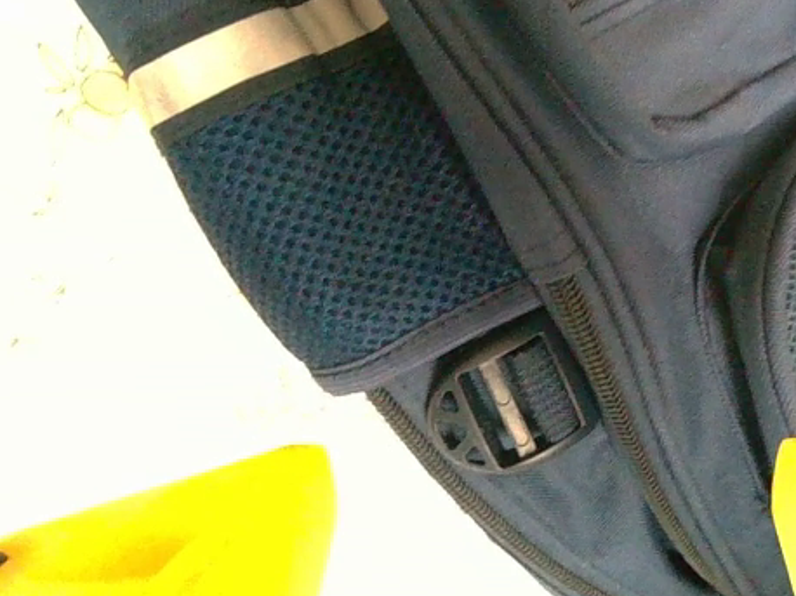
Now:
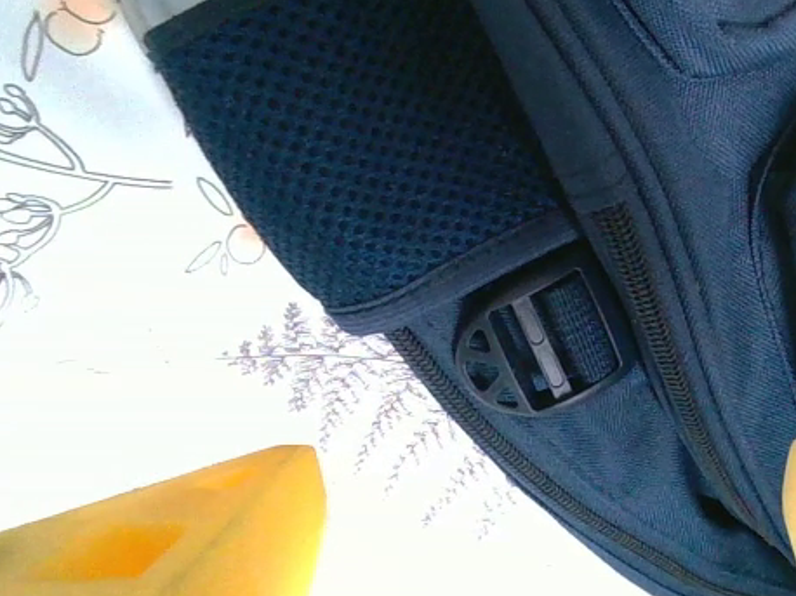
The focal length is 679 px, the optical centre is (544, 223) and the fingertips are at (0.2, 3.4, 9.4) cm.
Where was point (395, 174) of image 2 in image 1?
[371, 248]
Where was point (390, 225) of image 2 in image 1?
[365, 294]
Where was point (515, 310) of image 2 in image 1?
[482, 373]
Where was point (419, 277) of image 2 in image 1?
[392, 341]
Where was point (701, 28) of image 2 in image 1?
[636, 123]
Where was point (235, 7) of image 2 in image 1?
[230, 105]
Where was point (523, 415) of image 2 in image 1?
[491, 472]
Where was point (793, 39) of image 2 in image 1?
[727, 128]
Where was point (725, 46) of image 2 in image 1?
[659, 137]
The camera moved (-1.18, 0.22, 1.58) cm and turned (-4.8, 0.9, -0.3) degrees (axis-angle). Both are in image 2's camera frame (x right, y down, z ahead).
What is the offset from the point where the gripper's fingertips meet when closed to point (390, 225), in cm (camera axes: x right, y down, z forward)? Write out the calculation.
Match in image 1: (365, 294)
Lens distortion: small
With the camera's turn undone = (365, 294) rotated by (4.8, -0.9, 0.3) degrees = (354, 236)
Parallax in x = 354 - 390 = -36 px
Pixels from centre = 354 - 544 = -190 px
Depth = (focal length × move right - pixels from centre × move ahead) / parallax = (679 × (-1.18) - (-190) × 1.58) / (-36) = (-801.22 - (-300.2)) / (-36) = -501.02 / (-36) = 13.9 cm
Right of the camera = (x - centre x) × depth / focal length = (390 - 544) × 13.9 / 679 = -3.2 cm
Down from the camera = (y - centre y) × depth / focal length = (225 - 223) × 13.9 / 679 = 0.0 cm
From the fingertips = (right, down, depth) - fingertips = (-3.2, 0.0, 13.9) - (0.2, 3.4, 9.4) = (-3.4, -3.4, 4.5) cm
Between the fingers? no
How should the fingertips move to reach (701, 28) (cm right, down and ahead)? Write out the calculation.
Match in image 1: (636, 123)
Lens distortion: small
With the camera's turn undone = (636, 123) rotated by (4.8, -0.9, 0.3) degrees = (627, 65)
Parallax in x = 627 - 701 = -74 px
Pixels from centre = 627 - 544 = 83 px
Depth = (focal length × move right - pixels from centre × move ahead) / parallax = (679 × (-1.18) - 83 × 1.58) / (-74) = (-801.22 - 131.14) / (-74) = -932.36 / (-74) = 12.6 cm
Right of the camera = (x - centre x) × depth / focal length = (701 - 544) × 12.6 / 679 = 2.9 cm
Down from the camera = (y - centre y) × depth / focal length = (28 - 223) × 12.6 / 679 = -3.6 cm
From the fingertips = (right, down, depth) - fingertips = (2.9, -3.6, 12.6) - (0.2, 3.4, 9.4) = (2.7, -7.0, 3.2) cm
Between the fingers? no
